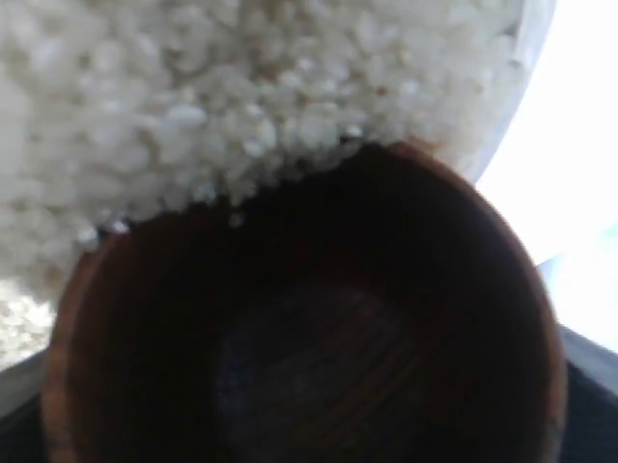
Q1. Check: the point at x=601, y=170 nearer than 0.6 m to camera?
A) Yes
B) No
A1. A

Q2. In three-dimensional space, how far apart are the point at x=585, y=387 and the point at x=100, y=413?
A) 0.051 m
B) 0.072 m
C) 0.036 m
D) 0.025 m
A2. B

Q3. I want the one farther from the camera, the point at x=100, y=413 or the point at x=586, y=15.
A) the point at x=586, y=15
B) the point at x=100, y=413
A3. A

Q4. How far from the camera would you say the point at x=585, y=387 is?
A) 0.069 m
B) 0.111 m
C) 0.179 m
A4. A

